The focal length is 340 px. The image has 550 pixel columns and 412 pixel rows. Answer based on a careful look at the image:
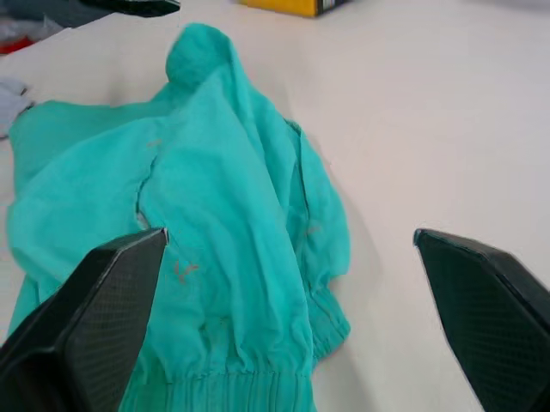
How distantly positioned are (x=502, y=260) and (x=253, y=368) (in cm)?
11.1

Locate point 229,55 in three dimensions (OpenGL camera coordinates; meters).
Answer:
(-0.037, 0.122, -0.276)

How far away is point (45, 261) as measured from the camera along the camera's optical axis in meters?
0.177

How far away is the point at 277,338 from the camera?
14.7cm

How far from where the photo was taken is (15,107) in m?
0.427

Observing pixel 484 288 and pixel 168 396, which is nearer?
pixel 484 288

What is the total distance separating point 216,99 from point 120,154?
0.247 ft

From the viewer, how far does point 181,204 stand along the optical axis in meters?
0.175

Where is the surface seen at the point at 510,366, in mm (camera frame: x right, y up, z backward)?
(46, -32, -64)

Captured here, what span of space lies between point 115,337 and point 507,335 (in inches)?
3.07

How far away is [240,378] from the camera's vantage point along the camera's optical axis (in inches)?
5.64

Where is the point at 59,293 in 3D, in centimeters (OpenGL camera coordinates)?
(-4.0, -1.7, -6.2)

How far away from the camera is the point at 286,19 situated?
1.725ft

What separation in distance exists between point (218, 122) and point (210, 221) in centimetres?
6.6

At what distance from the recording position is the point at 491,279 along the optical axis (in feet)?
0.223

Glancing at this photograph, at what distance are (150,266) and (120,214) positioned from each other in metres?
0.117

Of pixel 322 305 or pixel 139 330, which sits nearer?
pixel 139 330

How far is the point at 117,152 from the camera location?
8.98 inches

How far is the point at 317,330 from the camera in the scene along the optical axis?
16.3cm

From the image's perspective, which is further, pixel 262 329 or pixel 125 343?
pixel 262 329

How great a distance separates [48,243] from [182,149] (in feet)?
0.296
